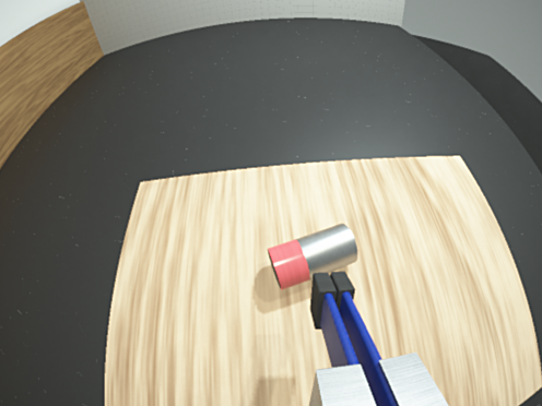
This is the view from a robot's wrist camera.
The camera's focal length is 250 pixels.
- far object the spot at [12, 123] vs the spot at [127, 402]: The spot at [12, 123].
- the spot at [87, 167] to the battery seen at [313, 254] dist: 13.4 inches.
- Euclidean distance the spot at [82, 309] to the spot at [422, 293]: 12.2 inches.
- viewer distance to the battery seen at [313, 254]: 6.6 inches.
